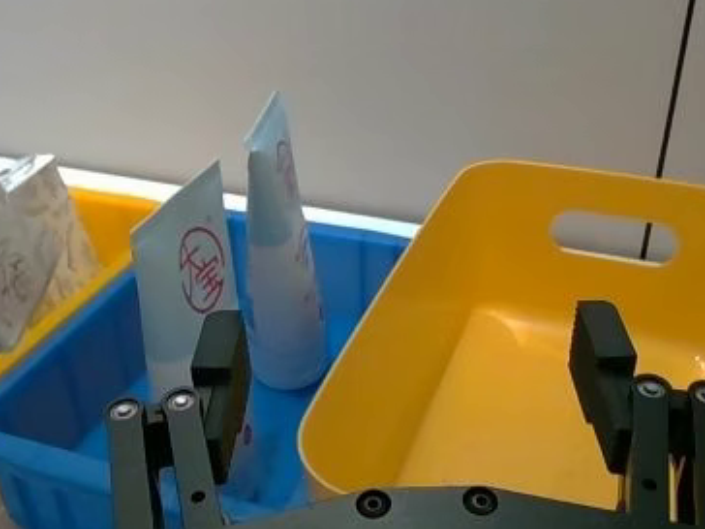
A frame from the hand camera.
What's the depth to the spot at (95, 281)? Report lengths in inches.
18.3 in
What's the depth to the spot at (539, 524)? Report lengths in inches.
4.3 in
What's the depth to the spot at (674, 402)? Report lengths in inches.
6.0 in
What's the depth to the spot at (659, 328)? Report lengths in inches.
18.7 in
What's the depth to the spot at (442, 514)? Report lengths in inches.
4.4 in
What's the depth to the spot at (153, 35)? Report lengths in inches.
26.7 in
